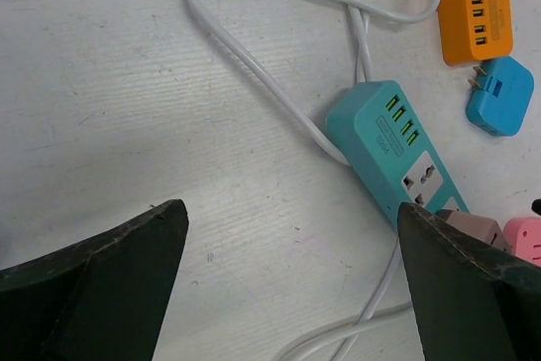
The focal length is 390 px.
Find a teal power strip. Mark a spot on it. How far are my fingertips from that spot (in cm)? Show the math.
Where the fingertips would meet: at (290, 211), depth: about 14.9 cm
Teal power strip: at (375, 126), depth: about 25.5 cm
Ahead = object depth - fingertip depth = 25.5 - 14.9 = 10.6 cm
Right of the fingertips: about 5.1 cm
Down from the fingertips: about -4.4 cm
Straight-line distance = sqrt(ahead^2 + right^2 + down^2) = sqrt(10.6^2 + 5.1^2 + (-4.4)^2) = 12.6 cm
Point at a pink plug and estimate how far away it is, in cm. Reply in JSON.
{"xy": [528, 235], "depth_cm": 37.5}
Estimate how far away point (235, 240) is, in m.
0.274
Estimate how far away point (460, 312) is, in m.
0.090
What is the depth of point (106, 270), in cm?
9.2
